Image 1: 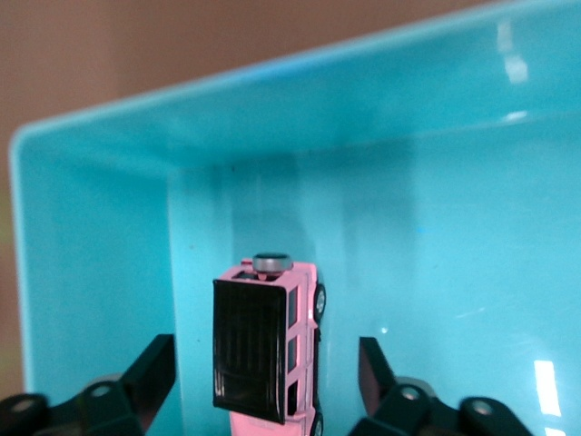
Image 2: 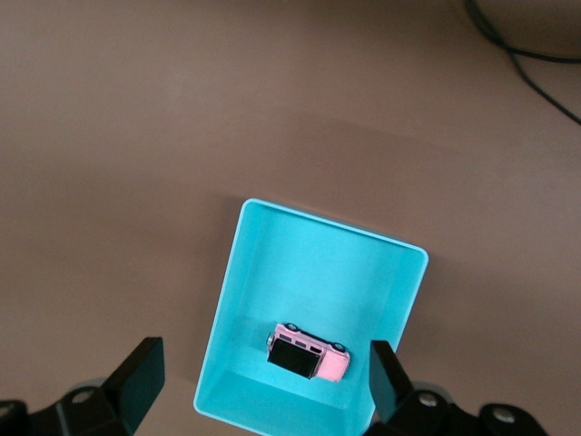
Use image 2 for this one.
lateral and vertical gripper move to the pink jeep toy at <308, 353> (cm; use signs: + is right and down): [+3.7, +17.3]
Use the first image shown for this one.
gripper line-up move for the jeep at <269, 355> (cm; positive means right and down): [-0.1, +0.8]
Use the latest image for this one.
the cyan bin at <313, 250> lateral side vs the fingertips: right
